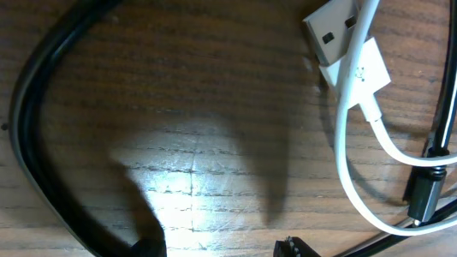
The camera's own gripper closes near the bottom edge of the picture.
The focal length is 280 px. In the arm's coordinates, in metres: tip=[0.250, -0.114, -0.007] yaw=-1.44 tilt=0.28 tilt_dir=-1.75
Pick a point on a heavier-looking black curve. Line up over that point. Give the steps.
Heavier-looking black curve: pixel (32, 146)
Going straight down, the gripper lands at: (213, 238)
Error right in the picture ≈ -0.045 m
Error up in the picture ≈ 0.045 m
Picture right, in the arm's axes = (cos(yaw), sin(yaw)) = (cos(-1.44), sin(-1.44)) = (0.130, -0.991)
Picture up, in the arm's axes = (-sin(yaw), cos(yaw)) = (0.991, 0.130)
Move = error right * picture right + error up * picture up = -0.045 * (0.130, -0.991) + 0.045 * (0.991, 0.130) = (0.039, 0.050) m
New position = tip + move = (0.250, -0.114) + (0.039, 0.050) = (0.289, -0.064) m
Distance to move = sqrt(0.039^2 + 0.050^2) = 0.063 m
Lined up already (within 0.02 m)? 0.063 >= 0.02, so no
